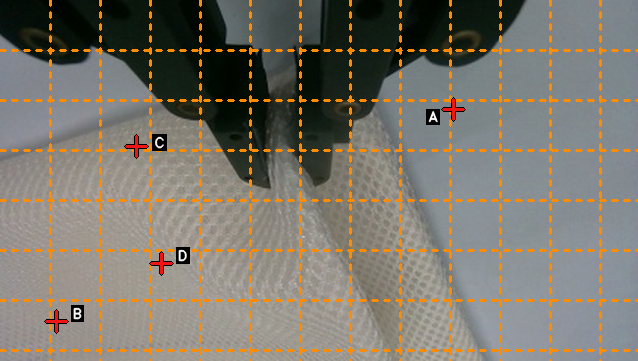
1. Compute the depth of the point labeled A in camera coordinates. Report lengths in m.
I'd say 0.121 m.
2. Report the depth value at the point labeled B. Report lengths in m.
Estimated at 0.203 m.
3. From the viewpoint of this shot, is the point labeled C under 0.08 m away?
no
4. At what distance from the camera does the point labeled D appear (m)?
Looks like 0.163 m.
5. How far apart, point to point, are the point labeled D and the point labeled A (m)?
About 0.152 m, straight-line.
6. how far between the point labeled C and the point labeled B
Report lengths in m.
About 0.166 m.
